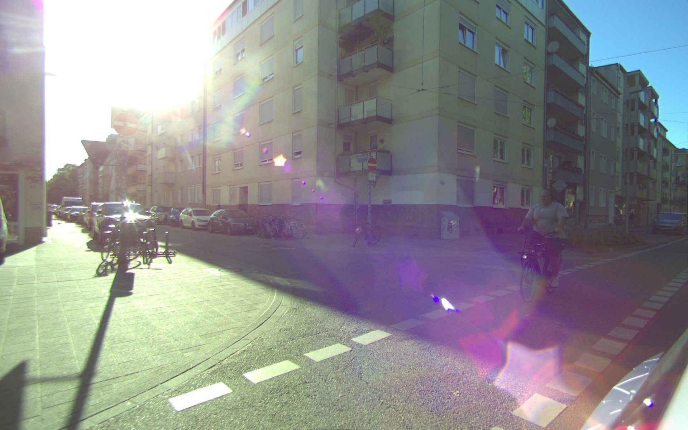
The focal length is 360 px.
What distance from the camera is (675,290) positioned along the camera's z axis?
676 centimetres

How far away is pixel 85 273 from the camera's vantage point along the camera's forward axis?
7.71m

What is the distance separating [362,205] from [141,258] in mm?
13664

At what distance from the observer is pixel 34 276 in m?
7.21

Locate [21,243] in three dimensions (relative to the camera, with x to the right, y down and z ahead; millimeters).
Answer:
(-11139, 1081, 12475)

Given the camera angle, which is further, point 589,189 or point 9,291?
point 589,189

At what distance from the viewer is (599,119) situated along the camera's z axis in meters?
33.9

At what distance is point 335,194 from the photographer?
2096 cm

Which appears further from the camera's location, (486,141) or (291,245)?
(486,141)

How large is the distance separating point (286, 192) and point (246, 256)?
11.8 meters

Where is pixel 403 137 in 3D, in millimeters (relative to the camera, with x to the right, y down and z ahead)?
(3438, -3784, 19094)

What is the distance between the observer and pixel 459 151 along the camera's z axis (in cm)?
1853

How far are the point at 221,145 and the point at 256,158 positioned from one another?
6652mm

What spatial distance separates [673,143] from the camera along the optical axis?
213ft

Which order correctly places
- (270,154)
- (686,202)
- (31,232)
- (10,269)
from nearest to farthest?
(10,269) < (31,232) < (270,154) < (686,202)

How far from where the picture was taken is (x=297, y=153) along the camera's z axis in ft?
77.0

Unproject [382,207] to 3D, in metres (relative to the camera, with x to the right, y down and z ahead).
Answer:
(2.46, -0.19, 20.21)

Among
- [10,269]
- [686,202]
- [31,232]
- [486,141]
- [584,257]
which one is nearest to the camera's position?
[10,269]

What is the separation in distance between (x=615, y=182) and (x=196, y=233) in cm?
4213

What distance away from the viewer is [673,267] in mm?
9774

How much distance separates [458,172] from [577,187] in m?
19.1

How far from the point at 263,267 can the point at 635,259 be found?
11804 millimetres

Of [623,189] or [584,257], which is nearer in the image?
[584,257]
